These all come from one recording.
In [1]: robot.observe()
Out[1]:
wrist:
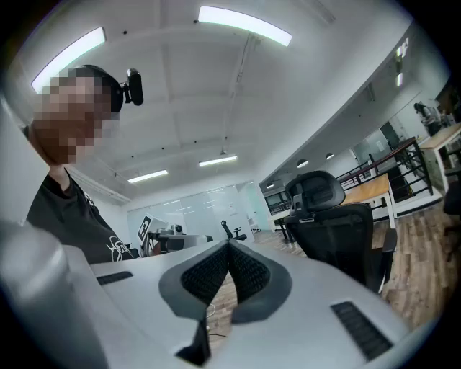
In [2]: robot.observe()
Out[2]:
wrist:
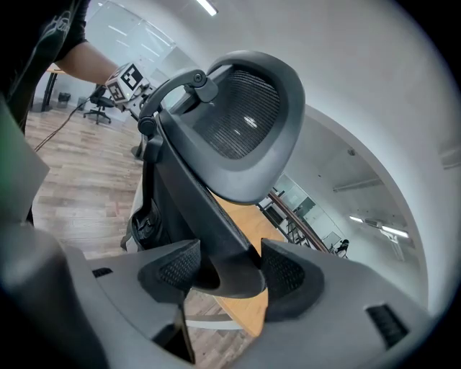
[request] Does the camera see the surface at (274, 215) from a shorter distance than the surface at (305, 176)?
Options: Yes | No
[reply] No
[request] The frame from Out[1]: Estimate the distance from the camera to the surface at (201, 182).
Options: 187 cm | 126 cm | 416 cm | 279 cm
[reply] 416 cm
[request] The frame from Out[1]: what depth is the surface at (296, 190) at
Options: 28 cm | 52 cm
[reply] 52 cm
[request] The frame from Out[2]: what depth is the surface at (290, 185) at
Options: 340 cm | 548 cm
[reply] 548 cm
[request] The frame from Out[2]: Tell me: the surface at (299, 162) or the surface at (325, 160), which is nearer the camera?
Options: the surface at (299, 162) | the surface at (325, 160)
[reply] the surface at (325, 160)
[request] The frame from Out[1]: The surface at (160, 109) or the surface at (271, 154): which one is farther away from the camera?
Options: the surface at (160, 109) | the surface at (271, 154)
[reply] the surface at (271, 154)
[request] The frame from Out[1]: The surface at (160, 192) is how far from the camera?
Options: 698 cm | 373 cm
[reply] 373 cm
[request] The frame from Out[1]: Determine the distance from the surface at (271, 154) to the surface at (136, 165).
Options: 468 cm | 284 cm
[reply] 468 cm
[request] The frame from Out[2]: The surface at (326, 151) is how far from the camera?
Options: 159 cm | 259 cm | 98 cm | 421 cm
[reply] 259 cm
